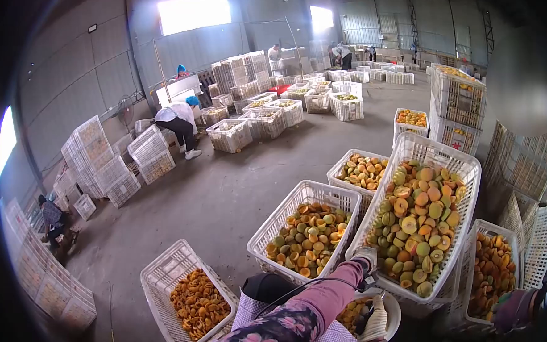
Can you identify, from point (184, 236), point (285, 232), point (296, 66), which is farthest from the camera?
point (296, 66)

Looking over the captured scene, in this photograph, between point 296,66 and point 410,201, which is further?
point 296,66

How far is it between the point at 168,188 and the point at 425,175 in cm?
229.4

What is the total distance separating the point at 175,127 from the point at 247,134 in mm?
1092

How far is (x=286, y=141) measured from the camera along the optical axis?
2174 millimetres

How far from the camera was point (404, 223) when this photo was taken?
1.705 feet

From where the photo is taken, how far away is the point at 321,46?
6031mm

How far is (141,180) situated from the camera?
7.674 ft

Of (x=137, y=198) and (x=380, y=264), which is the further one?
(x=137, y=198)

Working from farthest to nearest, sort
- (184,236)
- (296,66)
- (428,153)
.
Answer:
1. (296,66)
2. (184,236)
3. (428,153)

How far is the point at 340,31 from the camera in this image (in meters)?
8.305

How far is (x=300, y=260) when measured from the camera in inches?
30.55

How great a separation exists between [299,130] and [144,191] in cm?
219.0

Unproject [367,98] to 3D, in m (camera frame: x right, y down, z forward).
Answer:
(1.611, -1.280, 2.840)

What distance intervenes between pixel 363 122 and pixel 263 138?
4.313ft

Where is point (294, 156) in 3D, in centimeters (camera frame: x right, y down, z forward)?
(21.0, -13.9, 185.0)

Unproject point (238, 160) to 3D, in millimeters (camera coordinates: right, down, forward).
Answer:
(-390, -120, 2072)

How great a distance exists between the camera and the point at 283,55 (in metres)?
4.707

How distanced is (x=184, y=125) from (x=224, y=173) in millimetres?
1024

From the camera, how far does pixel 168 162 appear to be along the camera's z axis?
88.51 inches

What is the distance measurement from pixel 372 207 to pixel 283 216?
1.620ft

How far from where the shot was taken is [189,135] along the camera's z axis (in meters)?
2.348

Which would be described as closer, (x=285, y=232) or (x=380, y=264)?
(x=380, y=264)
